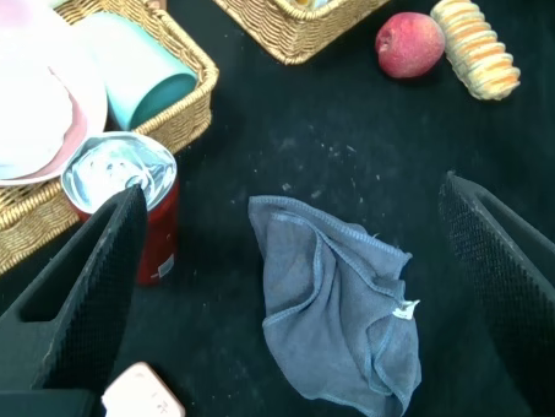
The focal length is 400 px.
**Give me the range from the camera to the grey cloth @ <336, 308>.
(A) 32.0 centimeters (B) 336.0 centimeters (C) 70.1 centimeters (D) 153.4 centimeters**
(A) 32.0 centimeters

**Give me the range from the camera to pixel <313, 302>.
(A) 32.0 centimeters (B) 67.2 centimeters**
(A) 32.0 centimeters

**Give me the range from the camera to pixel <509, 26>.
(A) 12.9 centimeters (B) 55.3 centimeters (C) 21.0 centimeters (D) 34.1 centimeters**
(B) 55.3 centimeters

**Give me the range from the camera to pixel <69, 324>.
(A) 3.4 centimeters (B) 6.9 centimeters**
(B) 6.9 centimeters

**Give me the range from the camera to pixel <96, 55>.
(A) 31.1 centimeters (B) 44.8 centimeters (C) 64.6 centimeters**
(A) 31.1 centimeters

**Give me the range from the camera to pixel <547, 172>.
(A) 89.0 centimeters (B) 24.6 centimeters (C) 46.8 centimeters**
(C) 46.8 centimeters

